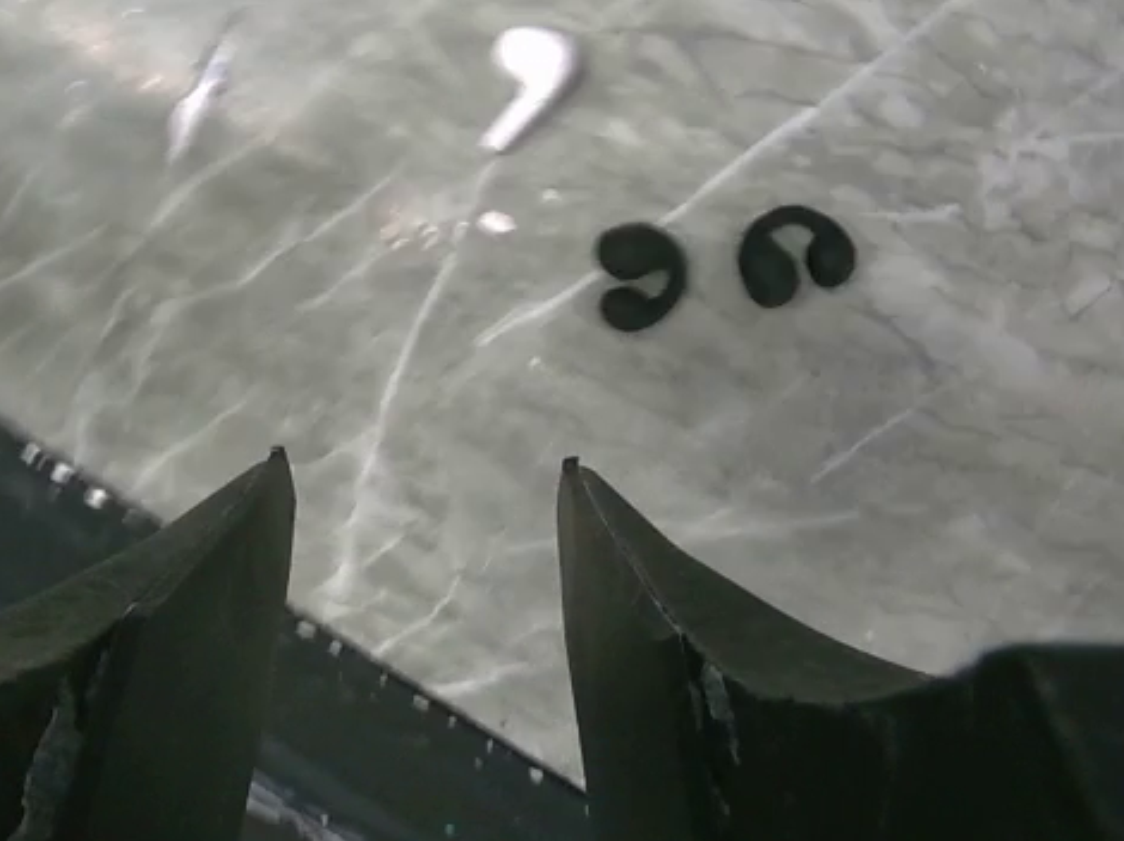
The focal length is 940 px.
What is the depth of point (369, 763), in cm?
29.5
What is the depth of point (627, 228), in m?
0.229
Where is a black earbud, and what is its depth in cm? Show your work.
Position in the image: (768, 273)
Edges: (739, 270), (845, 234)
Size in pixels = √((845 − 739)² + (270 − 234)²) = 112 px
Physical size ≈ 2.5 cm
Distance from the camera = focal length × physical size / size in pixels = 940 × 2.5 / 112 = 21.0 cm
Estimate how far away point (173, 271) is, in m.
0.266
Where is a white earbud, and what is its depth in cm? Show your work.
Position in the image: (541, 58)
Edges: (526, 129), (539, 27)
Size in pixels = √((539 − 526)² + (129 − 27)²) = 103 px
Physical size ≈ 2.4 cm
Distance from the camera = focal length × physical size / size in pixels = 940 × 2.4 / 103 = 21.9 cm
